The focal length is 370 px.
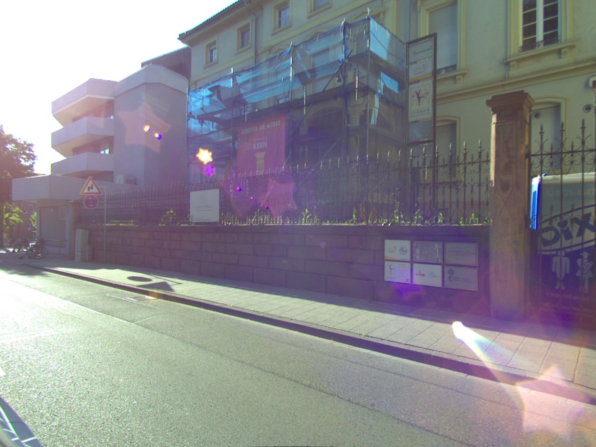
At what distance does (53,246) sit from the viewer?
77.2 feet

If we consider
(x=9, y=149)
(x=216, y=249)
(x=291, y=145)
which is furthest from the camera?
(x=9, y=149)

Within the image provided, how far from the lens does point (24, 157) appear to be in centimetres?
3190

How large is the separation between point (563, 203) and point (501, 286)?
159 cm

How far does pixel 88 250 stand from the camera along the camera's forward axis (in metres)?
16.6

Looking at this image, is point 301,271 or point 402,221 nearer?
point 402,221

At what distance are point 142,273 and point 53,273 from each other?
4337mm

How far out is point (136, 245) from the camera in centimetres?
1412

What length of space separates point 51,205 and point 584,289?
27256mm

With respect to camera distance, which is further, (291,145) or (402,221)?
(291,145)

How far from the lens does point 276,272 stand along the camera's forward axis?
9.16 meters

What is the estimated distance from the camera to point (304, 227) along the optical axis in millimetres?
8558

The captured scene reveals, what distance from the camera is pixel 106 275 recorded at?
457 inches

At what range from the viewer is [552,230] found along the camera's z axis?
234 inches

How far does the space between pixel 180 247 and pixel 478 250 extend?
9.05 m

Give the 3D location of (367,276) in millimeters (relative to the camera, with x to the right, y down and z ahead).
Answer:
(1392, 1039, 7517)

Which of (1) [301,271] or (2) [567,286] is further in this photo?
(1) [301,271]

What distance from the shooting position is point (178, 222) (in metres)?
12.4

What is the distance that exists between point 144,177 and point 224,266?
18670 mm

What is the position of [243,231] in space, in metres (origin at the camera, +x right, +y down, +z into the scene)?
(-1.49, 0.21, 10.03)

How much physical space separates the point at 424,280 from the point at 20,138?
119ft

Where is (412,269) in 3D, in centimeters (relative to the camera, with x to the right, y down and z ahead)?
(211, 82, 685)

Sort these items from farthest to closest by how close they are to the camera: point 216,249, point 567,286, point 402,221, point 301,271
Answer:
point 216,249 > point 301,271 > point 402,221 > point 567,286
